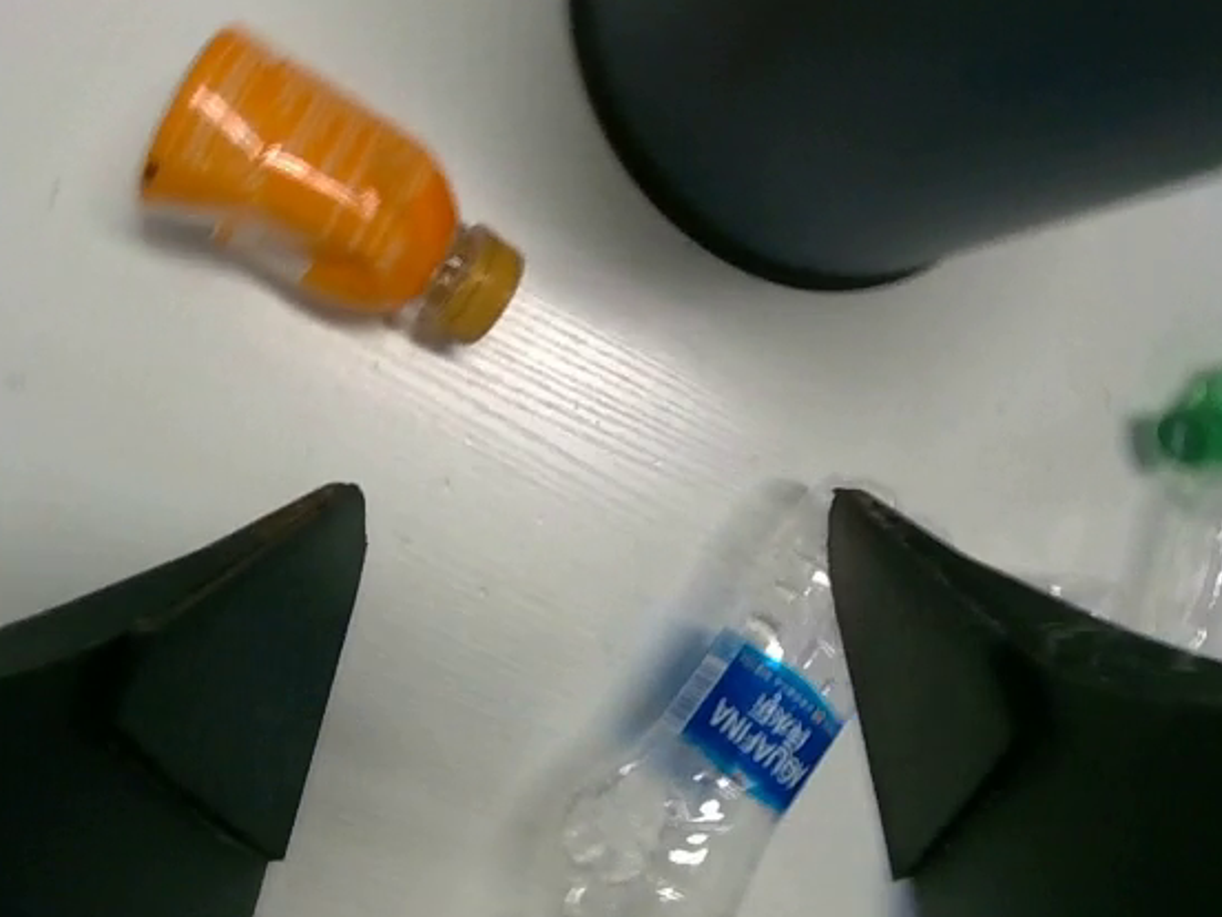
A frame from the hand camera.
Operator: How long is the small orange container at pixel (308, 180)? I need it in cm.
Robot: Roughly 11.5 cm
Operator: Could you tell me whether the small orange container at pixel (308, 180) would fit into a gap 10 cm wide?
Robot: Yes
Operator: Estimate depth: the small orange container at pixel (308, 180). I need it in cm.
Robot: Roughly 25.7 cm
